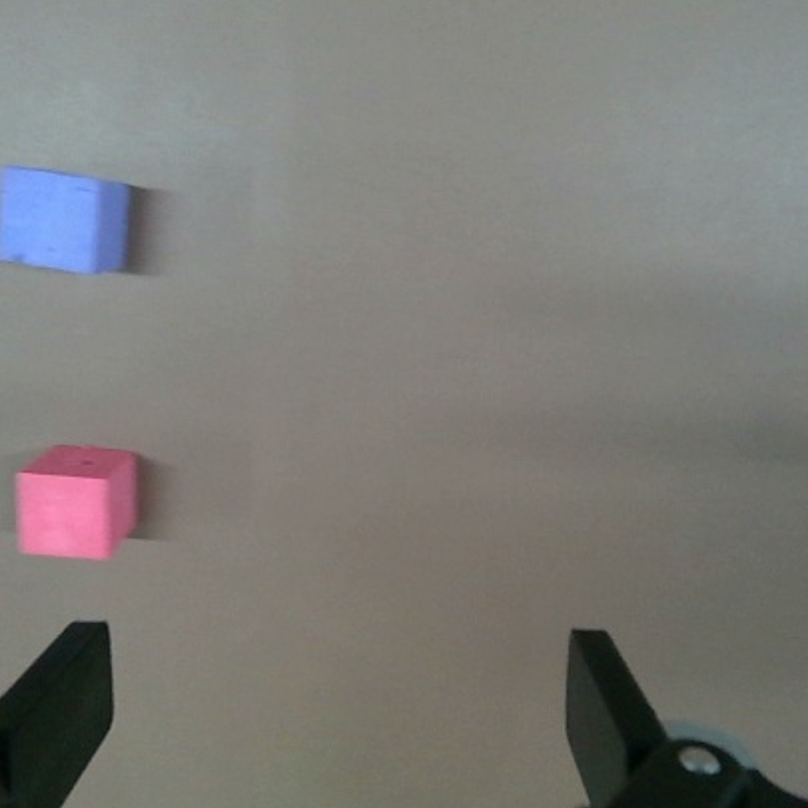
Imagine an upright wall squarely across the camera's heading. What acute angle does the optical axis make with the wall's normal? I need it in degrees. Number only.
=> 76
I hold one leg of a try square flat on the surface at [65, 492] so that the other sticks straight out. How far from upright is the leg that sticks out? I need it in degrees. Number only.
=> 1
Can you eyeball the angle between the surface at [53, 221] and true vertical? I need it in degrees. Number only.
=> 89
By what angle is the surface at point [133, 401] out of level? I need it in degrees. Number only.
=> 0
